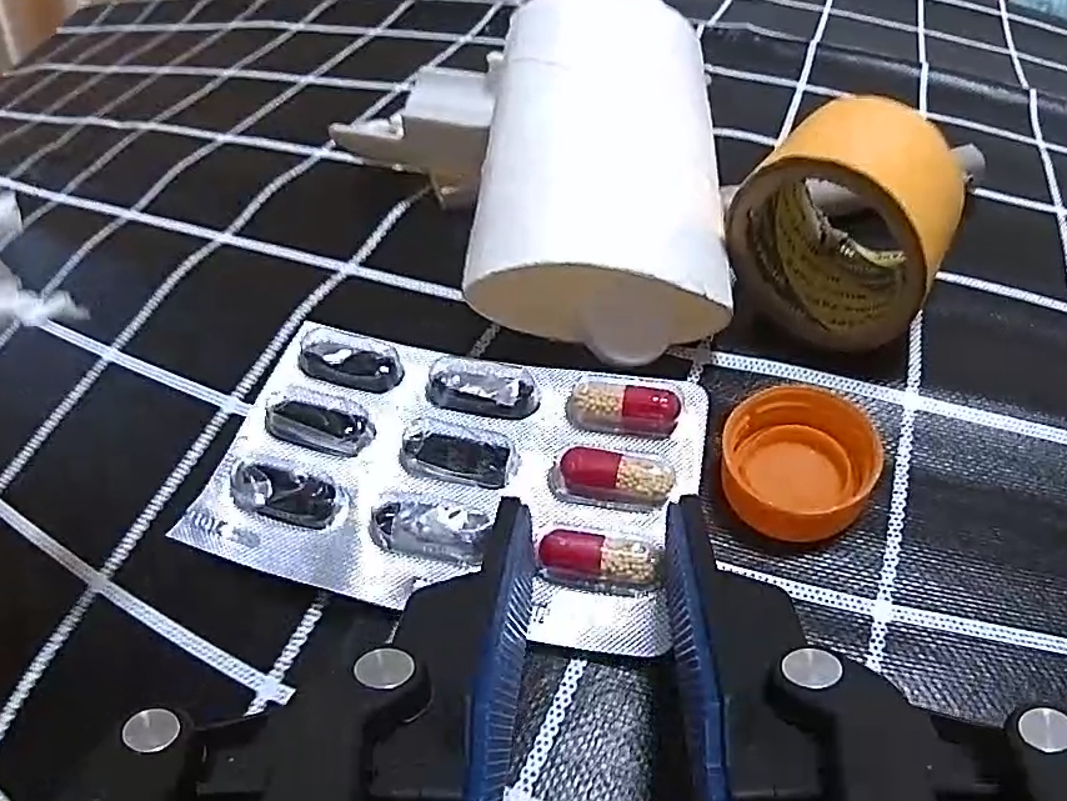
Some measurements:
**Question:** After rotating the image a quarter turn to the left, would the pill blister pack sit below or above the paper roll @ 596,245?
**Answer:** below

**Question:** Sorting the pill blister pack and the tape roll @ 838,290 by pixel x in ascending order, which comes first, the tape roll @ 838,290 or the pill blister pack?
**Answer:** the pill blister pack

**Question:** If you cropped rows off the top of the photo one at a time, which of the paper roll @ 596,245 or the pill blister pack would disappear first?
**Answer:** the paper roll

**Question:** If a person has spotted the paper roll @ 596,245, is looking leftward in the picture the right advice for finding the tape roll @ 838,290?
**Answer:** no

